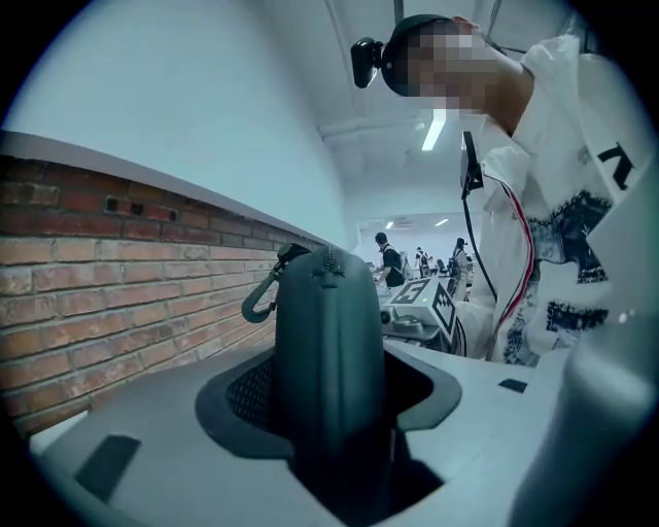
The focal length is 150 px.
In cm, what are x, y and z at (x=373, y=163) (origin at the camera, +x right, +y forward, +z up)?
(80.4, 239.6, 185.6)

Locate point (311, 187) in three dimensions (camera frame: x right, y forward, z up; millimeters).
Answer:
(-136, 1204, 664)

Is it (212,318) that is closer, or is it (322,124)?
(212,318)

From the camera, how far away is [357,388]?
0.068m

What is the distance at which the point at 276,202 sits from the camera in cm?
71.4

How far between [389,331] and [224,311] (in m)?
0.615

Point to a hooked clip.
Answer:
(259, 291)

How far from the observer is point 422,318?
0.162 metres

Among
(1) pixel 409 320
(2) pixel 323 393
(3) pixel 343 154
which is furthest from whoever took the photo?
(3) pixel 343 154

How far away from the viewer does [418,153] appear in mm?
2021

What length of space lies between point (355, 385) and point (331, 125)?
2196 millimetres

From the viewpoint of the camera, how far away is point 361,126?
4.752ft

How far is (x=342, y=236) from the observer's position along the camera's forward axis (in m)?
2.394

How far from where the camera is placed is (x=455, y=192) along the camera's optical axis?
7.426 ft

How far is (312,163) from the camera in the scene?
49.09 inches

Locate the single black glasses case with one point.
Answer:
[330,309]

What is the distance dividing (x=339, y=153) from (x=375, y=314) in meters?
2.738

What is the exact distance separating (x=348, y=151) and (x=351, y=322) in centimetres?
273.7

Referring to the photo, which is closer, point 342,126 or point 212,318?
point 212,318
